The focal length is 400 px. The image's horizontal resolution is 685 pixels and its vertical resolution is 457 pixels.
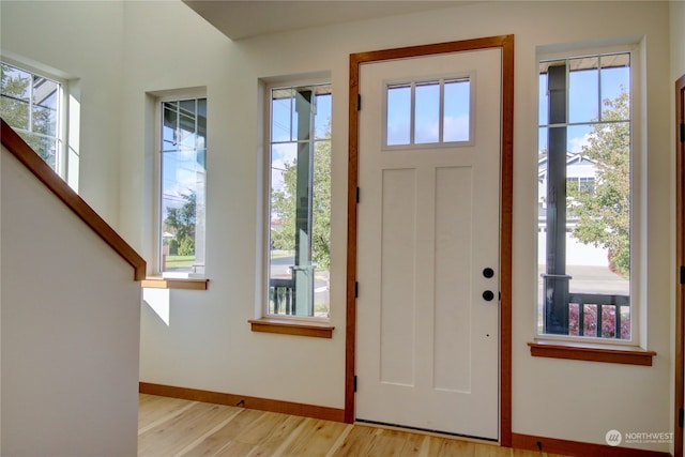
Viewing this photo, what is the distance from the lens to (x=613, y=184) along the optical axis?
2373mm

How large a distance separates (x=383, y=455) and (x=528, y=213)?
5.31ft

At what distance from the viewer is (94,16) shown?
301cm

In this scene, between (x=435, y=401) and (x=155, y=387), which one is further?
(x=155, y=387)

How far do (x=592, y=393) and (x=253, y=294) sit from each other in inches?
86.1

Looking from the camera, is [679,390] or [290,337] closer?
[679,390]

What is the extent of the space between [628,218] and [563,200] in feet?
1.16

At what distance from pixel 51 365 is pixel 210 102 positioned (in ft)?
6.94

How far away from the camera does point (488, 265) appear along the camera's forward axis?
96.3 inches

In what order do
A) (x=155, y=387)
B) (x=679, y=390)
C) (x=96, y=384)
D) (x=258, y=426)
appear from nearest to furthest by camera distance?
(x=96, y=384) < (x=679, y=390) < (x=258, y=426) < (x=155, y=387)

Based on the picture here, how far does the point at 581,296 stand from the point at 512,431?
90 centimetres

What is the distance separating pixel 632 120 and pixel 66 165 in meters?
3.70

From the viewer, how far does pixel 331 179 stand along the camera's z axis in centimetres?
276

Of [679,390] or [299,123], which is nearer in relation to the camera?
[679,390]

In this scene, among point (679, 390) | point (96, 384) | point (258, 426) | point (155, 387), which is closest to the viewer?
point (96, 384)

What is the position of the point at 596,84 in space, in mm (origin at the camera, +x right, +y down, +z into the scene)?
(1505, -856, 2395)

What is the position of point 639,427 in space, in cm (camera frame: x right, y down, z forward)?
(164, 110, 223)

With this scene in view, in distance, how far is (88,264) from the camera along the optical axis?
1.61m

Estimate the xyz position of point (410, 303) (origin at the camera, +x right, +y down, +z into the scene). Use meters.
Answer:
(0.43, 0.48, 2.57)

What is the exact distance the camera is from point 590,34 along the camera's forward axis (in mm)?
2307

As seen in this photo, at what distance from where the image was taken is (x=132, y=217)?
320 cm

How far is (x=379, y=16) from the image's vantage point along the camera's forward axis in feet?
8.64

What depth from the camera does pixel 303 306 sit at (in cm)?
290
